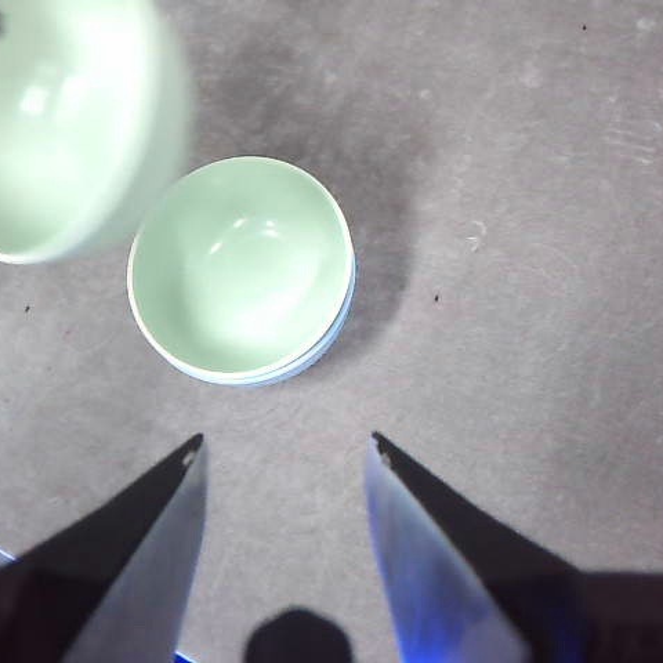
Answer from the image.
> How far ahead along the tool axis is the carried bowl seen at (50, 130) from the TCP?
26.6 cm or so.
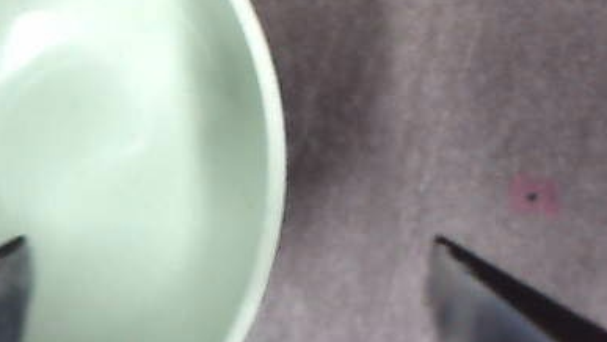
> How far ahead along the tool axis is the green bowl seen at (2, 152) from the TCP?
7.5 cm or so.
